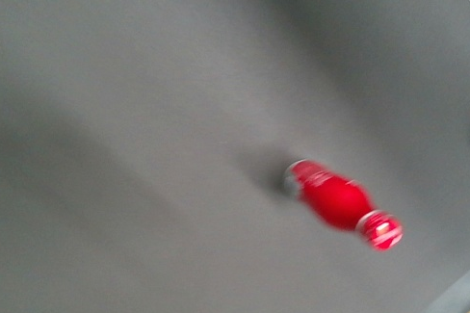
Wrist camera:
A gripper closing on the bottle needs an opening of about 5 centimeters.
